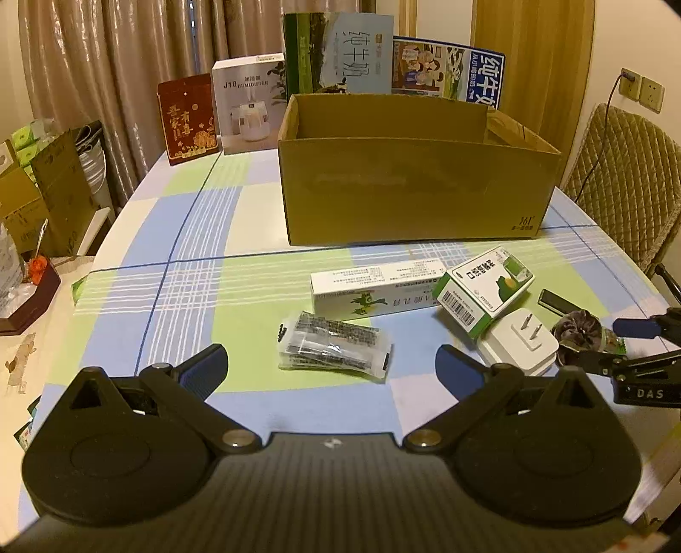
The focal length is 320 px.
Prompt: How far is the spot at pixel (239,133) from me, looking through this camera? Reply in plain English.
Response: The distance from the camera to the spot at pixel (239,133) is 21.8 inches.

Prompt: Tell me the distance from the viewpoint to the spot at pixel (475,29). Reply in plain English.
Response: The distance between the lens and the spot at pixel (475,29) is 21.8 inches.

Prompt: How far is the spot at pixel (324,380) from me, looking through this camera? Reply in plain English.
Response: Relative to the camera, the spot at pixel (324,380) sits at a depth of 9.4 inches.

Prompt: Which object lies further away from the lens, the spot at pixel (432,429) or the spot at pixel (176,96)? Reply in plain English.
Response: Between the spot at pixel (432,429) and the spot at pixel (176,96), the one lying at greater depth is the spot at pixel (176,96).

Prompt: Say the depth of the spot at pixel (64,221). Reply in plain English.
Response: The range from the camera to the spot at pixel (64,221) is 31.8 inches.

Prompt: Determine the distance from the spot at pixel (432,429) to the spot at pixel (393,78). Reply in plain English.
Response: The real-world distance between the spot at pixel (432,429) and the spot at pixel (393,78) is approximately 26.4 inches.

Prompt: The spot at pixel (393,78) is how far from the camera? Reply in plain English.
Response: The range from the camera to the spot at pixel (393,78) is 22.3 inches.

